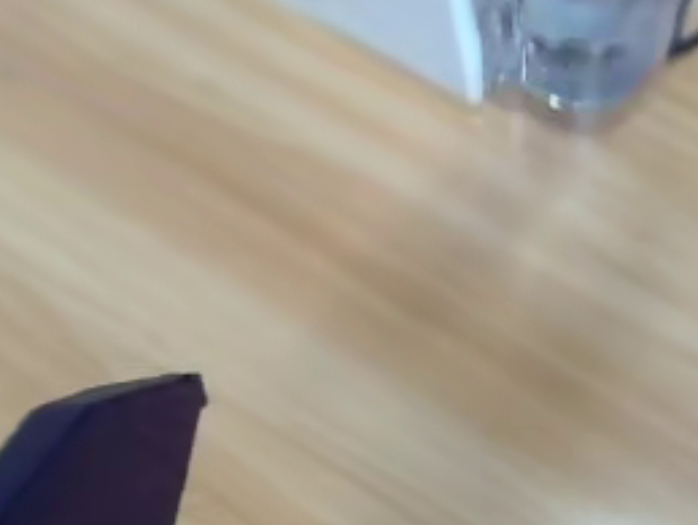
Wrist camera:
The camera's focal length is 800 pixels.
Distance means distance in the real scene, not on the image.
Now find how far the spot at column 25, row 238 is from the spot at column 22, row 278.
2.0 centimeters
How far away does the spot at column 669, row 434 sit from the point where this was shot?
33.2 centimeters
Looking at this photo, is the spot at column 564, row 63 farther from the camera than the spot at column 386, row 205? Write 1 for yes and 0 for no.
0
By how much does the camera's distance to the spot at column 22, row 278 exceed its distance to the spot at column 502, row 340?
6.2 centimeters
